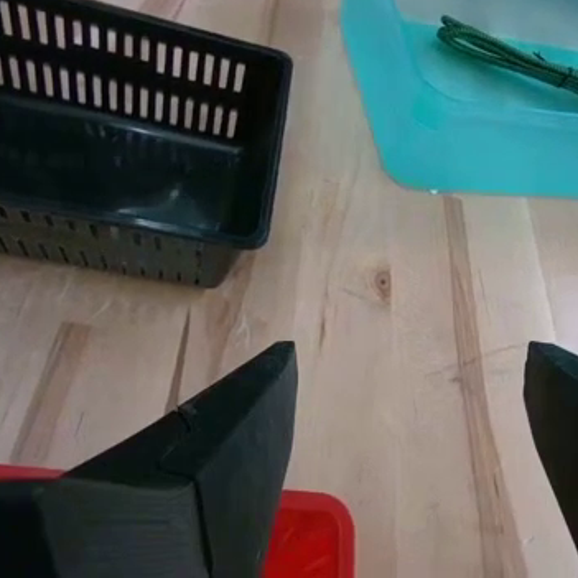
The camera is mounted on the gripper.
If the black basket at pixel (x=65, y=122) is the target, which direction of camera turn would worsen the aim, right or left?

right

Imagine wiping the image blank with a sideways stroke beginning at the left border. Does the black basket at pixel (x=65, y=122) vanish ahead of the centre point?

yes

